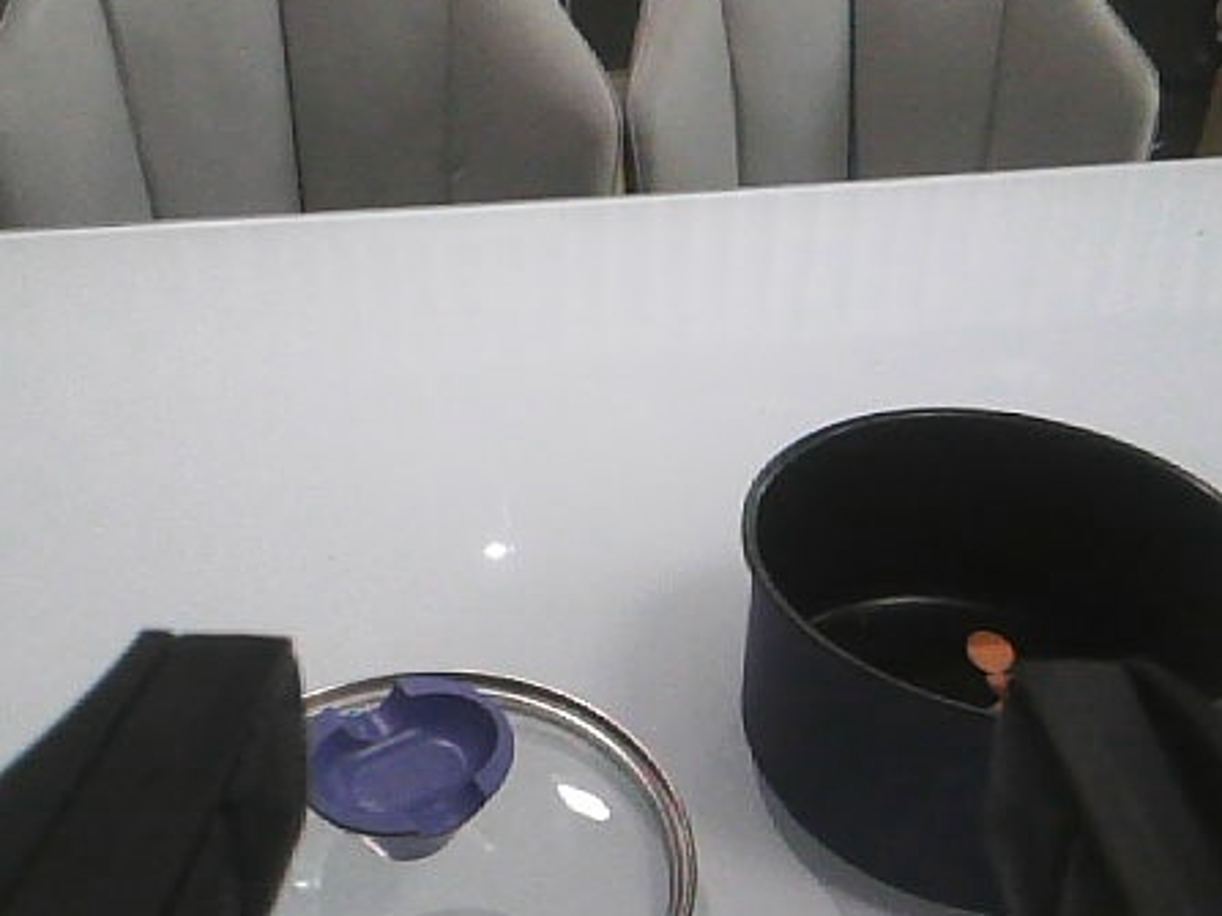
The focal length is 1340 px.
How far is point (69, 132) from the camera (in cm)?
98.3
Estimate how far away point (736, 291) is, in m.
0.805
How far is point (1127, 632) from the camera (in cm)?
49.3
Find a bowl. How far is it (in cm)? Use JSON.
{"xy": [933, 526], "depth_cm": 52.3}
